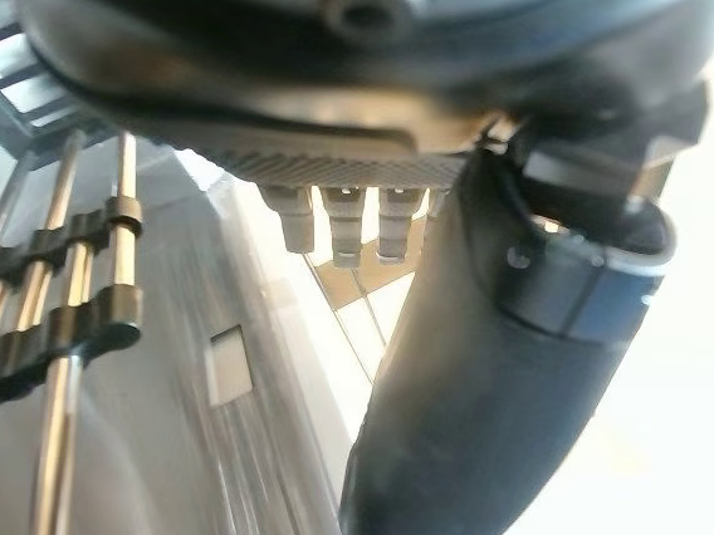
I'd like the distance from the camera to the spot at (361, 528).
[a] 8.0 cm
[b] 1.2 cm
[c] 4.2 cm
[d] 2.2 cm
a
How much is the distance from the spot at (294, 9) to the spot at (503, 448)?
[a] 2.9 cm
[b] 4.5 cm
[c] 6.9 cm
c
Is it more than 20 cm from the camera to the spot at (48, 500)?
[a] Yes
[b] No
b
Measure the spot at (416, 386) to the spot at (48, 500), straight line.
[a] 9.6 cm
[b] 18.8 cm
a
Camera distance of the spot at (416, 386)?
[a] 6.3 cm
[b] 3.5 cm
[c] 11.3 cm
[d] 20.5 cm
a
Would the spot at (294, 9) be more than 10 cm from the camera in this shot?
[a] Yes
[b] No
b
